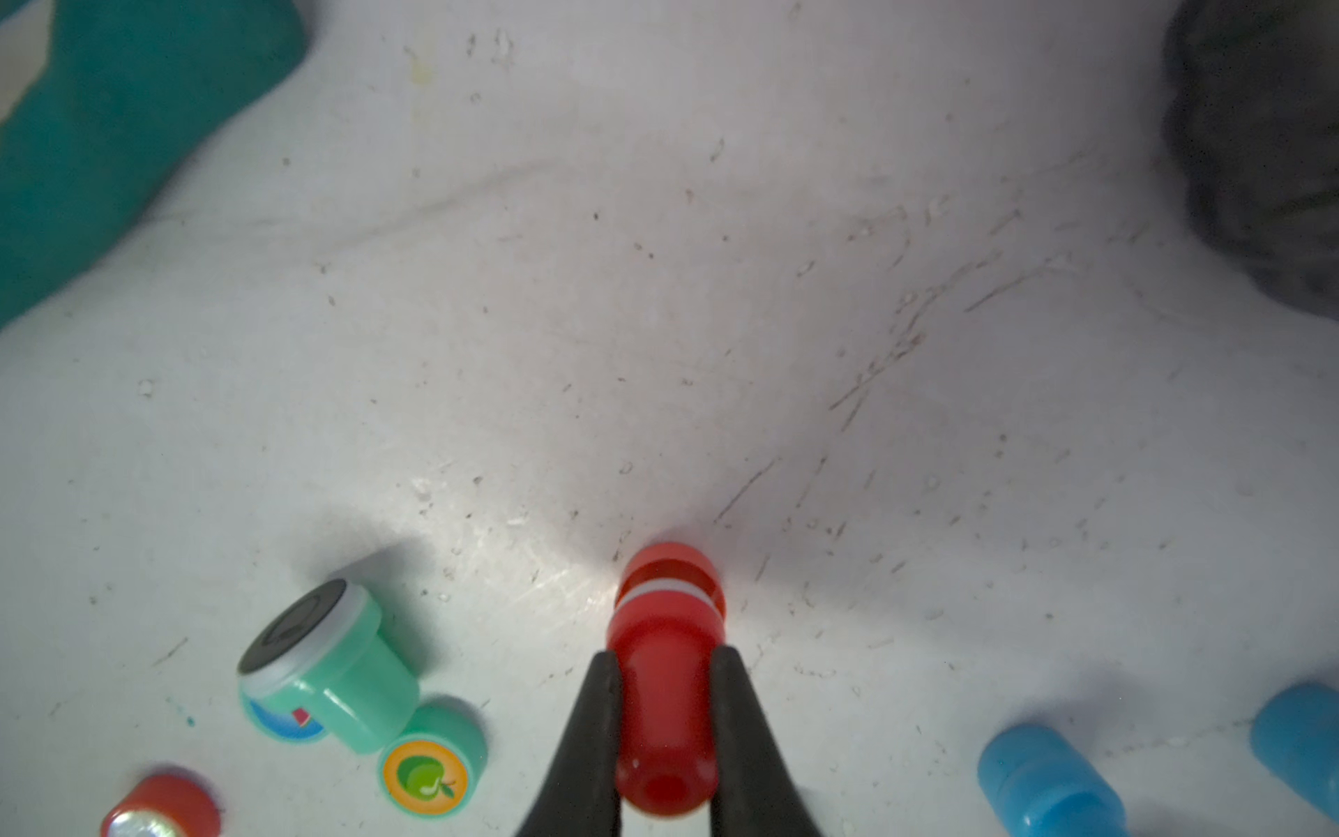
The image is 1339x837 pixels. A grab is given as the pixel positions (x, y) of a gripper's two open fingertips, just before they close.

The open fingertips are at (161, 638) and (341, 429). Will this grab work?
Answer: No

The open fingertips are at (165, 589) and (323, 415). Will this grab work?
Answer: No

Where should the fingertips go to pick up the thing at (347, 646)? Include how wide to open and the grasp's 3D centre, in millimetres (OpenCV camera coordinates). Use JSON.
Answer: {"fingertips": [[275, 728], [455, 534]], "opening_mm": 72, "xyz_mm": [-74, 52, 115]}

